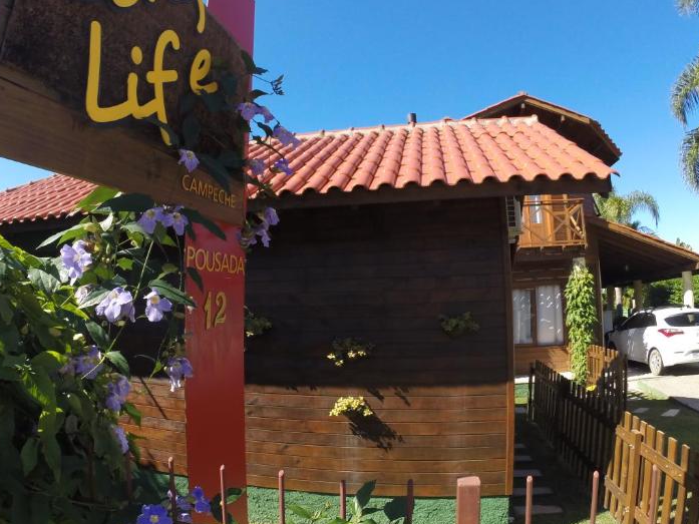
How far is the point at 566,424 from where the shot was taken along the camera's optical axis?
699 cm

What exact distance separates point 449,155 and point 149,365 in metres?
3.90

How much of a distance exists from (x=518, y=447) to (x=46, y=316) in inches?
292

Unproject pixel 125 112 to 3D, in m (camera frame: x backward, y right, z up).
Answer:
(-1.49, -0.64, 0.43)

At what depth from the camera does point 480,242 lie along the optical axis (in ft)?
16.0

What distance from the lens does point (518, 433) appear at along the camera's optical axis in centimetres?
871

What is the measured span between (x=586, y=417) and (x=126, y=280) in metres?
5.89

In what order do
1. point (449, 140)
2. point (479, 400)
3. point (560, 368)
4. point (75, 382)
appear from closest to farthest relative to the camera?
point (75, 382), point (479, 400), point (449, 140), point (560, 368)

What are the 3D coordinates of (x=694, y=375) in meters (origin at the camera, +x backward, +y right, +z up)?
(-14.02, 8.83, -2.88)

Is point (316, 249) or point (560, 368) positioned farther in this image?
point (560, 368)

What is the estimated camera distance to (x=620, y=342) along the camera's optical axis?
16733mm

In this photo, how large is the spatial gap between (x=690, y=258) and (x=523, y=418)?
9113mm

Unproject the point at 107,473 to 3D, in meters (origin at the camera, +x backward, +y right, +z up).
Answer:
(-1.64, -0.74, -0.65)

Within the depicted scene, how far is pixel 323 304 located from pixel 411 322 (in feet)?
2.81

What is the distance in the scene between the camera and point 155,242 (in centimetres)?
183

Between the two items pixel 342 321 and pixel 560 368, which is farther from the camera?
pixel 560 368

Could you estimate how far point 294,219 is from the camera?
17.2ft

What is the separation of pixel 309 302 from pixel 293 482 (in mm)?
1771

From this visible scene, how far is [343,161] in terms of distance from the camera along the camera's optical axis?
548 cm

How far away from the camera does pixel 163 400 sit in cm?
573

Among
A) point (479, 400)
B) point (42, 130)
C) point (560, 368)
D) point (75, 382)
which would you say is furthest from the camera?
point (560, 368)

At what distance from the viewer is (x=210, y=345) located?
202 cm

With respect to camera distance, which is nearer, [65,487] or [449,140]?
[65,487]
